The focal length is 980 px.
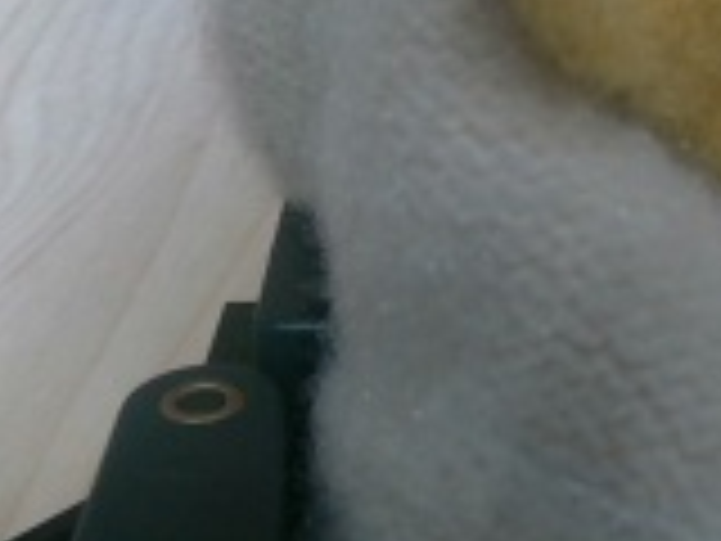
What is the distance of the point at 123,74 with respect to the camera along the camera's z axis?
194 millimetres

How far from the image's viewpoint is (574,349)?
0.187ft

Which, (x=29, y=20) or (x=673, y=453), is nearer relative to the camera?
(x=673, y=453)

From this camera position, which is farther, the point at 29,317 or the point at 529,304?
the point at 29,317

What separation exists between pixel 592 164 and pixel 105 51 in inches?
6.16

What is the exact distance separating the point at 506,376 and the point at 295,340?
3.1cm

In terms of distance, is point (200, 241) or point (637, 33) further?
point (200, 241)

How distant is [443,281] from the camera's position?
2.38 inches

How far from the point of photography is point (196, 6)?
0.643ft

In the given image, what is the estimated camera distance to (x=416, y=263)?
0.062 meters

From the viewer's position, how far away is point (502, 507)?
5.9 cm

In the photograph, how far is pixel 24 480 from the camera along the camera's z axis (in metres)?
0.185

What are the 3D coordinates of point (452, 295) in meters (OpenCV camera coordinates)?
(0.006, 0.002, 0.060)

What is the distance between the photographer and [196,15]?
196 millimetres

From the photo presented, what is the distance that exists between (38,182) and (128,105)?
23mm

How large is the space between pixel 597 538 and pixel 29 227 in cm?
15.5

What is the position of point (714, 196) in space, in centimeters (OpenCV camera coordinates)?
(2.1, -0.4, 5.7)

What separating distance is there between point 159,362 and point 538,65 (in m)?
0.141

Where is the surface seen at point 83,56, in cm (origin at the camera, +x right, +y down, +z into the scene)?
(-5.4, -4.2, 19.5)

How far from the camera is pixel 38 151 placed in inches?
7.57
